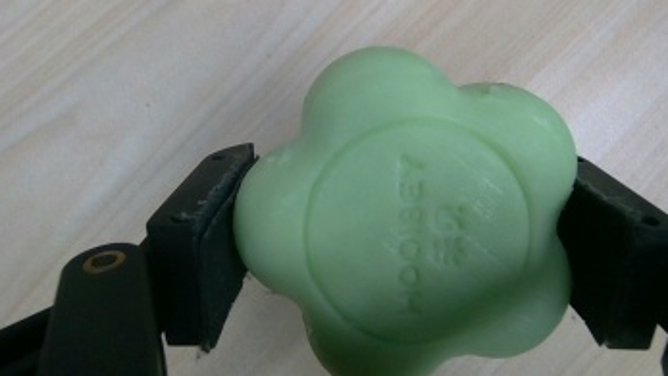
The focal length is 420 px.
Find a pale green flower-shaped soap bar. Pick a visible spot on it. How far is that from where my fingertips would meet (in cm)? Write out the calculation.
Where the fingertips would meet: at (390, 174), depth ≈ 11.4 cm
Pale green flower-shaped soap bar: at (397, 211), depth ≈ 6.9 cm
Forward = object depth − fingertip depth = 6.9 − 11.4 = -4.5 cm
Right of the fingertips ≈ -0.2 cm
Down from the fingertips ≈ 0.3 cm
Total distance = √(forward² + right² + down²) = √((-4.5)² + (-0.2)² + 0.3²) = 4.5 cm
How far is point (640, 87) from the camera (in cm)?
16.5
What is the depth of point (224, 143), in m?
0.153
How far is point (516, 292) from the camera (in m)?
0.073
